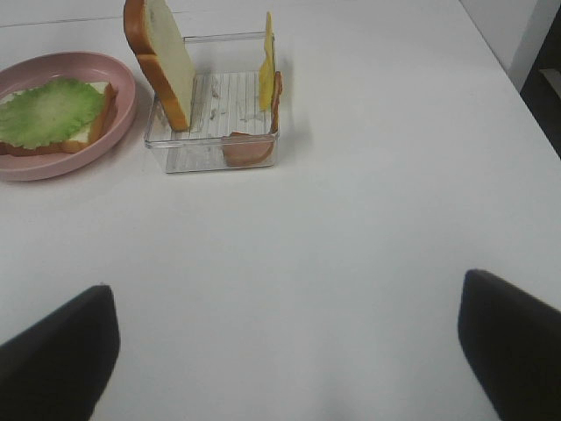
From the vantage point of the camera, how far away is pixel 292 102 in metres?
0.523

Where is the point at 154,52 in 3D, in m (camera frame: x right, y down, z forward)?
(-0.122, -0.138, 0.427)

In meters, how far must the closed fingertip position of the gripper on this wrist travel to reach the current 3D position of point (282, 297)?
0.246

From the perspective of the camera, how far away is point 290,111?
0.511m

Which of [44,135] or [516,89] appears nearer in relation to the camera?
[44,135]

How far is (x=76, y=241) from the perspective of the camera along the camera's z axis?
410 millimetres

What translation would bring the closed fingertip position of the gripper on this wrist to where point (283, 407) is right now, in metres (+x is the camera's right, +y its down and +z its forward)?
(0.002, 0.117, 0.187)

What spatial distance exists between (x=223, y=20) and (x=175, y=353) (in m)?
0.493

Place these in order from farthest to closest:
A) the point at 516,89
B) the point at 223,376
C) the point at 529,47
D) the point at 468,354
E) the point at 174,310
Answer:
the point at 516,89
the point at 529,47
the point at 174,310
the point at 223,376
the point at 468,354

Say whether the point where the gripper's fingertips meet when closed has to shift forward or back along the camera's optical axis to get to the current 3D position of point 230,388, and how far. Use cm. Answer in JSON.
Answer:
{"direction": "forward", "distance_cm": 19.8}

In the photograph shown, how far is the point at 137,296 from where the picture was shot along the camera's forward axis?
1.213ft

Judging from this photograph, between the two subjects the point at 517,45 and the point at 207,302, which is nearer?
the point at 207,302

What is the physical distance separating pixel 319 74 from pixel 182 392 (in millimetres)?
396

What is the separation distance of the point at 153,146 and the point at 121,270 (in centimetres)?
12.0

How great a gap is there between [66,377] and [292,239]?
0.307m

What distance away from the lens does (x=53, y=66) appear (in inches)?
22.30

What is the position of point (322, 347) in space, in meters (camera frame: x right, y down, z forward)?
(0.032, 0.116, 0.332)

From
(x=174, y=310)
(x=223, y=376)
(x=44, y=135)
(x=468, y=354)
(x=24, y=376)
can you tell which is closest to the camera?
(x=24, y=376)

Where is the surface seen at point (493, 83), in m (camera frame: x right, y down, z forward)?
(0.251, -0.130, 0.522)

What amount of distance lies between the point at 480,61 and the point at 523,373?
0.537 m

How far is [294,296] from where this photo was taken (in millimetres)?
361

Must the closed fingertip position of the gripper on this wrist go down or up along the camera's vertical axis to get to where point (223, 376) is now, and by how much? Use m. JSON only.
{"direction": "down", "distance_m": 0.103}

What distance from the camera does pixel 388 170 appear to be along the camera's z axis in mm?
444

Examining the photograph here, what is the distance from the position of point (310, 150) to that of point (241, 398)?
0.835 feet

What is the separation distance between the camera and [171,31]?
0.486m

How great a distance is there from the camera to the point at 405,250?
383 mm
